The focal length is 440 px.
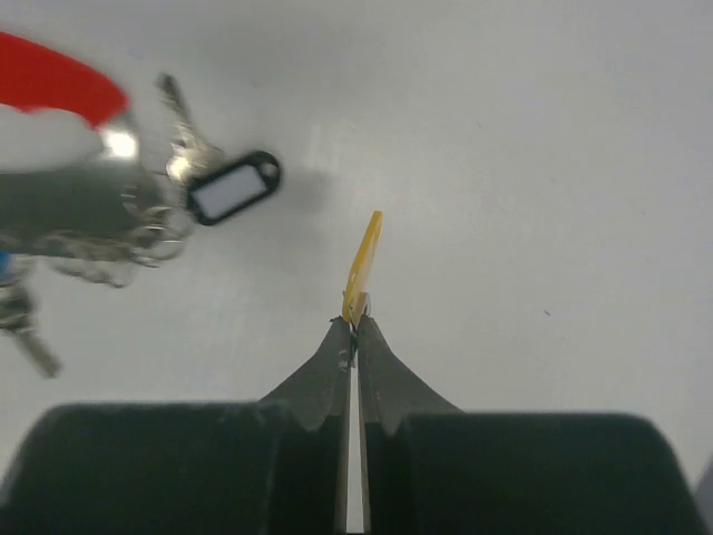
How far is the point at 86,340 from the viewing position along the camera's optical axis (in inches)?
8.35

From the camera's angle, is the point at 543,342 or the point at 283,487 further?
the point at 543,342

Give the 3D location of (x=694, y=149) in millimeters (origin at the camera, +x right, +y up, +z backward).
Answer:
(202, 74, -258)

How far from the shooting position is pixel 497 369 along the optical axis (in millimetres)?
278

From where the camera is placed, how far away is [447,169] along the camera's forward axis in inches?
8.89

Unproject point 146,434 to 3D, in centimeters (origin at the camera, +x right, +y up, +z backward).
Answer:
(-1.6, -1.2, -3.2)

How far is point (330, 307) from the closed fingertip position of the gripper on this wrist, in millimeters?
88

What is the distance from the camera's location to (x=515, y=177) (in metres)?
0.24

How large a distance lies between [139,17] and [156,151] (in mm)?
52

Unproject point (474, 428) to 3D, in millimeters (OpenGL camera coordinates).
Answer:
(9, -12, -32)

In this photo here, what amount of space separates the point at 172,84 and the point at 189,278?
0.09 meters

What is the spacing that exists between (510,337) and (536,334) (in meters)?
0.02

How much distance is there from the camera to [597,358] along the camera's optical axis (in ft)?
0.97

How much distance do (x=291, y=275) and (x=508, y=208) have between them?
0.410ft

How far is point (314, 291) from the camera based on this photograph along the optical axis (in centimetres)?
23.1

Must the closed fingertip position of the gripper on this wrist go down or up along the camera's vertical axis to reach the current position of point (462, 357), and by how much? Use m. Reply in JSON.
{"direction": "down", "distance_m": 0.034}

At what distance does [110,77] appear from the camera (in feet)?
0.58

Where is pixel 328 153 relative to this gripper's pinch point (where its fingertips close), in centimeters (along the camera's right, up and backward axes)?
(-1.3, 7.5, -5.9)

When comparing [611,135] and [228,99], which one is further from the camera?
[611,135]

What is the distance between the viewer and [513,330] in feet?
0.89

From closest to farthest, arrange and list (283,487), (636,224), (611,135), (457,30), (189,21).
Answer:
(283,487) < (189,21) < (457,30) < (611,135) < (636,224)

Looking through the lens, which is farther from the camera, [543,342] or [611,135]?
[543,342]

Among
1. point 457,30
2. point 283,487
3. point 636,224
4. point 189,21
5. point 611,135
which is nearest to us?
point 283,487

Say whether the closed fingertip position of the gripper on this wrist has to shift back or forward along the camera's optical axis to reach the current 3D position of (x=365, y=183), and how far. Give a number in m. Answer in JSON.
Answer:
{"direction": "forward", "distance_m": 0.069}

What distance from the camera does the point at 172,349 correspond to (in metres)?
0.22

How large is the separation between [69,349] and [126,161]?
0.10m
